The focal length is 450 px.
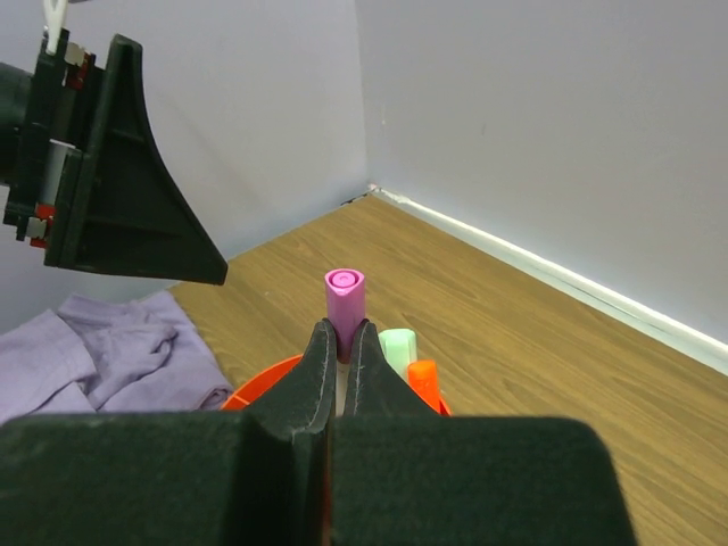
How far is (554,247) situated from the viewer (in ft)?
1.686

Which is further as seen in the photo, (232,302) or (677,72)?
(232,302)

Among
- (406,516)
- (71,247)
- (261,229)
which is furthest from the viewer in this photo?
(261,229)

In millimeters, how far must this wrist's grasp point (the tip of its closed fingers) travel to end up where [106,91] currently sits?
142

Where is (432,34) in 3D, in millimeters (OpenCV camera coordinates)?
(77, -280, 516)

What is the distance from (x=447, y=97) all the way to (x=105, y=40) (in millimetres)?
371

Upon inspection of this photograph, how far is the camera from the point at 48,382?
14.43 inches

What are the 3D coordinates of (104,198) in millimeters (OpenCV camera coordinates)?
(-118, -35, 199)

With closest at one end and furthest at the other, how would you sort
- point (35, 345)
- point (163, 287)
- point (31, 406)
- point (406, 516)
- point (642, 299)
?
1. point (406, 516)
2. point (31, 406)
3. point (35, 345)
4. point (642, 299)
5. point (163, 287)

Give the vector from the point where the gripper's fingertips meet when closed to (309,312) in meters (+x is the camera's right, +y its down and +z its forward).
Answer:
(-0.055, 0.020, 0.330)

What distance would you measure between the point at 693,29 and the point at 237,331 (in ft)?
1.538

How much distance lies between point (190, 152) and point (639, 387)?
527 mm

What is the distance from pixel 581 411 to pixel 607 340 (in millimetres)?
91

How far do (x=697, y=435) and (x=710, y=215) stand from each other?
0.181 m

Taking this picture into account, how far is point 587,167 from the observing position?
0.441m

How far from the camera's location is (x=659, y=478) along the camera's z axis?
31.2 cm

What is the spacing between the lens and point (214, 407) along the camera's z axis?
1.208 feet

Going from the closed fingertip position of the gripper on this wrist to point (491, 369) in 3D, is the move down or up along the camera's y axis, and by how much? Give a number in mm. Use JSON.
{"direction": "down", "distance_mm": 65}

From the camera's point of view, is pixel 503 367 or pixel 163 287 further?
pixel 163 287

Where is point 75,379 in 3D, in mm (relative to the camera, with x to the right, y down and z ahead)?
(-236, 84, 358)

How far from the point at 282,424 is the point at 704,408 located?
408mm

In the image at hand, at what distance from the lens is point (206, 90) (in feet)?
1.681

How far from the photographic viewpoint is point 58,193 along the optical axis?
0.187 meters

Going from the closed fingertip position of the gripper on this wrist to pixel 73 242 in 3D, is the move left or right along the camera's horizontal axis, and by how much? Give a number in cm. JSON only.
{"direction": "left", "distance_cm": 11.9}

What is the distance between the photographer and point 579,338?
0.421 m

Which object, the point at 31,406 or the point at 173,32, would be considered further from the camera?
the point at 173,32

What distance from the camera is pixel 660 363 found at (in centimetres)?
39.0
